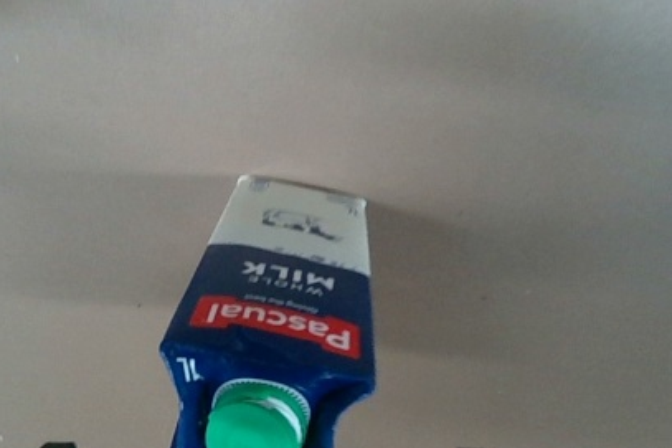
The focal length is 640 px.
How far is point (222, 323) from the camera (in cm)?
21.7
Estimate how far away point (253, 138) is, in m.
0.367
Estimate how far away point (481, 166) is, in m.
0.367
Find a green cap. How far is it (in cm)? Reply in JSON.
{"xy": [260, 417], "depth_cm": 18.9}
